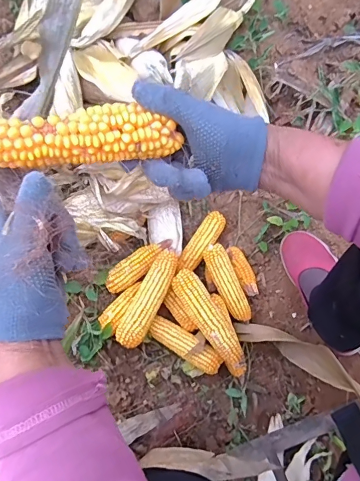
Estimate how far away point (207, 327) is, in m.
0.685
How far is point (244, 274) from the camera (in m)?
0.760
